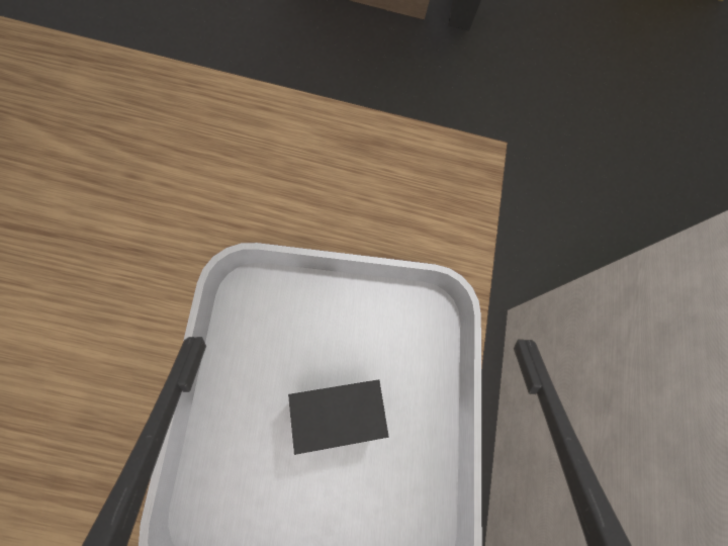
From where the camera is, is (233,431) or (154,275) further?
(154,275)

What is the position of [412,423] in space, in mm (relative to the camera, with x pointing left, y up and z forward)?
(-49, -154, 394)

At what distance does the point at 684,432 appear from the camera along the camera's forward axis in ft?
1.82

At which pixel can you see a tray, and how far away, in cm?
(313, 343), 40.9 cm

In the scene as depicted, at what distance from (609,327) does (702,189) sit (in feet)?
3.81

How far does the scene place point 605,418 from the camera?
0.71 m

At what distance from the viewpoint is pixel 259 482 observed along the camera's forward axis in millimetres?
365

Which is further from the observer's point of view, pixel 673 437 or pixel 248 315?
pixel 673 437

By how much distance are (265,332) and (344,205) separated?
174 millimetres

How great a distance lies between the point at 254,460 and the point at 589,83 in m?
1.86

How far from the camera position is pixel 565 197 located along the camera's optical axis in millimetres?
1400

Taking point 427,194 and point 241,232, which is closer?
point 241,232

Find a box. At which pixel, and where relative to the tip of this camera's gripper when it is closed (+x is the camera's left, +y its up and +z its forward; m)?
[337, 417], offset (0.020, -0.092, 0.179)

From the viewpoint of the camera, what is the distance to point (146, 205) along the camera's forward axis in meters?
0.44

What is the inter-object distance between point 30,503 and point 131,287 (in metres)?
0.21

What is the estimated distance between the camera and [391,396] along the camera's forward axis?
400 mm

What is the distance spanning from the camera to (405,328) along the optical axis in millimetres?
423

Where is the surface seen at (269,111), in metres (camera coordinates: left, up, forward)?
(0.121, 0.207, 0.493)

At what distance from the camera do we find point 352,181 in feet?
1.56
